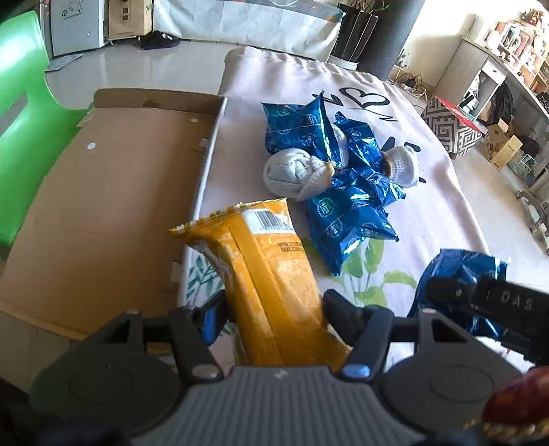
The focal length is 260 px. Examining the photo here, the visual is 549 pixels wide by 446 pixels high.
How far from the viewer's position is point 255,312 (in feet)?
0.356

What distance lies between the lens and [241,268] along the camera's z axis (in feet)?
0.378

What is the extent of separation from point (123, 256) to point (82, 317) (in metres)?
0.070

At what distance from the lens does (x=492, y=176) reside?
1.256m

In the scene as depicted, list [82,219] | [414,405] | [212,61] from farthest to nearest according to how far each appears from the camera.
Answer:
[212,61]
[82,219]
[414,405]

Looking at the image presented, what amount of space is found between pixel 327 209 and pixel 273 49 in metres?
1.591

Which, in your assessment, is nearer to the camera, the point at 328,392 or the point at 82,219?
the point at 328,392

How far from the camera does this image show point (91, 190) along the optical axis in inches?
8.77

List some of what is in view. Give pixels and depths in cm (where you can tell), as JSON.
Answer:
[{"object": "packet", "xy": [460, 274]}, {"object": "flat cardboard box", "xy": [102, 205], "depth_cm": 22.0}, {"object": "yellow snack bag", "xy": [264, 274], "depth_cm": 11.5}, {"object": "green plastic chair", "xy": [24, 120]}]

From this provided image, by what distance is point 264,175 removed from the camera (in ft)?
0.922

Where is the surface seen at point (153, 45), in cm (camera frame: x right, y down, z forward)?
(-77.1, -116.2, 108.5)

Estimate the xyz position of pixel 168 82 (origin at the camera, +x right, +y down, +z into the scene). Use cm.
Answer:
(-48.8, -66.9, 88.8)

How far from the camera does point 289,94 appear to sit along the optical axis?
375 mm

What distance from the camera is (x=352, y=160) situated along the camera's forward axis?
32.2 cm

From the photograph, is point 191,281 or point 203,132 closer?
point 191,281

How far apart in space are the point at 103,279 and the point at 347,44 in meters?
1.786

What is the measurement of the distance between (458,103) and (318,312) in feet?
7.006

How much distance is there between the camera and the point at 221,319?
11.4 centimetres
